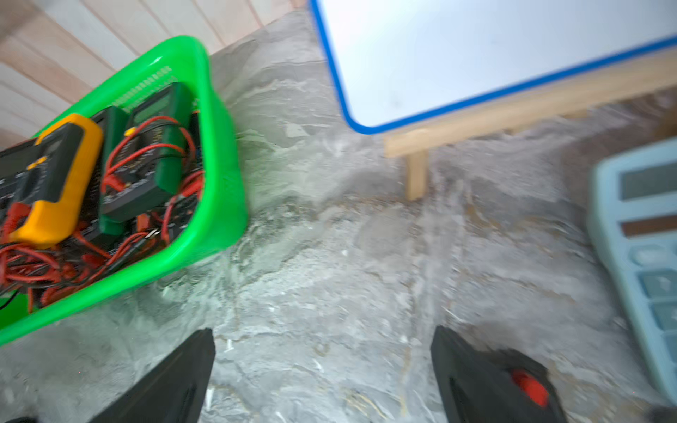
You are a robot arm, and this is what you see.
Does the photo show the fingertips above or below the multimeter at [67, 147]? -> below
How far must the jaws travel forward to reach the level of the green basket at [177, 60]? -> roughly 27.9 centimeters
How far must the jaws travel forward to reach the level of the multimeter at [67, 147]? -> roughly 18.9 centimeters
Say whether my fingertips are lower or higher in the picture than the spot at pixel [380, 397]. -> higher
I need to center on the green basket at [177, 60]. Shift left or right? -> left
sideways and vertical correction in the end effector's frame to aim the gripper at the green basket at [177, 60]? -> 18.7 centimeters left, 11.0 centimeters up
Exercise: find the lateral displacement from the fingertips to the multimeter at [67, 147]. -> 27.9 centimeters left
